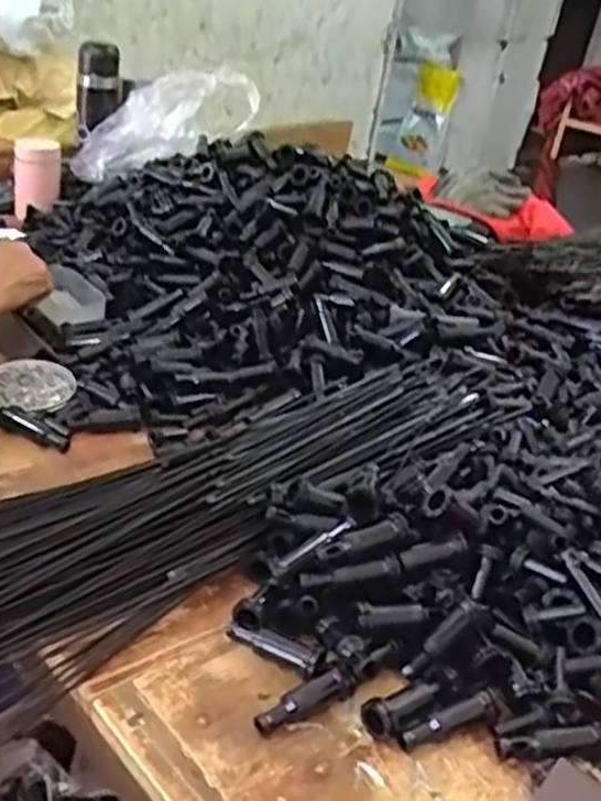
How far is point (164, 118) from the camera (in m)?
1.187
